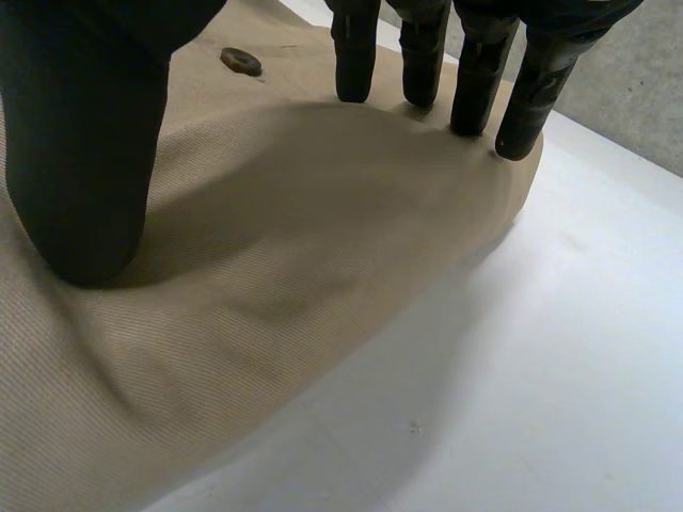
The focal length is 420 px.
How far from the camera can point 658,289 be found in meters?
0.23

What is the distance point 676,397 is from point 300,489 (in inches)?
6.01

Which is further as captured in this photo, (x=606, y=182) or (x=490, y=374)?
(x=606, y=182)

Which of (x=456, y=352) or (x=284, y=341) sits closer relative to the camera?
(x=284, y=341)

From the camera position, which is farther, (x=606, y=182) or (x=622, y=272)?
(x=606, y=182)

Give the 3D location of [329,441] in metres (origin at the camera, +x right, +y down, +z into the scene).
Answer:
(-0.002, 0.048, 0.106)

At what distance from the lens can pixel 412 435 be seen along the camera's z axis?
0.379 ft

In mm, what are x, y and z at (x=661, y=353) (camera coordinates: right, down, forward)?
(139, 43, 179)

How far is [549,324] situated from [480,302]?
0.101 feet

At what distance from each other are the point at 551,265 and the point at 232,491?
0.18 metres

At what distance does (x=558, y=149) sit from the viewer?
39.5 cm

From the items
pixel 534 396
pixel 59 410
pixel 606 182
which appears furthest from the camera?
pixel 606 182

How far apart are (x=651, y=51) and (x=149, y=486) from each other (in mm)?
601

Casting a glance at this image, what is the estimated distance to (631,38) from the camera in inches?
18.45

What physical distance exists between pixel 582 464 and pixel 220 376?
0.11 m

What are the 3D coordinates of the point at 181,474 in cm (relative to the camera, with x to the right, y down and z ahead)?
(-3.4, 4.9, 9.2)

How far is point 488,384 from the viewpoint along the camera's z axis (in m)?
0.14

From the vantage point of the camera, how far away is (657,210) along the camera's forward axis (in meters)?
0.34

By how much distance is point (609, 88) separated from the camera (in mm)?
494

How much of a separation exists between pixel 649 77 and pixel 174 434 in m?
0.59

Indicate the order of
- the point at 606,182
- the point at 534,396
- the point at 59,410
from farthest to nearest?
the point at 606,182 → the point at 534,396 → the point at 59,410

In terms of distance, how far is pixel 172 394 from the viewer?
3.32 inches

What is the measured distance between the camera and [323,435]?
0.351 feet
